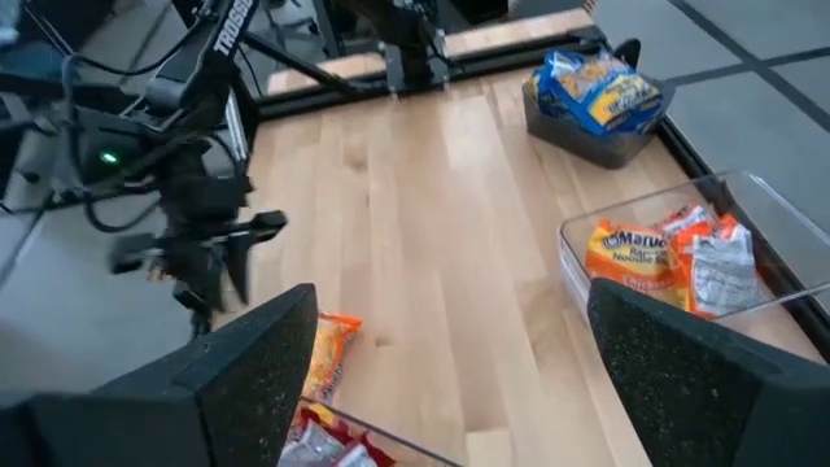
How far should the hand move laterally to line up with the packet at column 627, row 257? right: 22.2cm
In the approach direction, what's the distance between the fingertips and the packet at column 627, row 257? roughly 32.7cm
